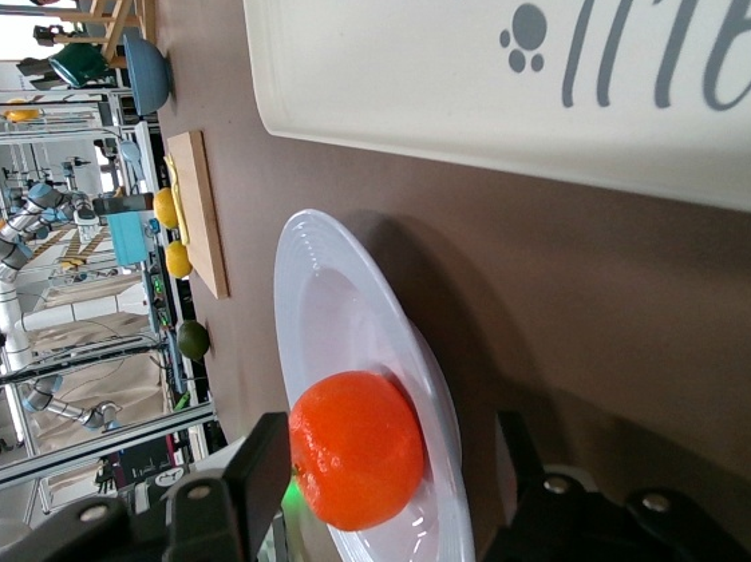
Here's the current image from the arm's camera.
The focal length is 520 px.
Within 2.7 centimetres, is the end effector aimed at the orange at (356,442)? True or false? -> false
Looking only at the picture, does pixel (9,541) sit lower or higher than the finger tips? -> Lower.
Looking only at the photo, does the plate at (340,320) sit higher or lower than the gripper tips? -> Higher.
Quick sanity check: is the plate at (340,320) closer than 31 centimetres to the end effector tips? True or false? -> true
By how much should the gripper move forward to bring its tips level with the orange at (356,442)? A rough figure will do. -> About 6 centimetres.
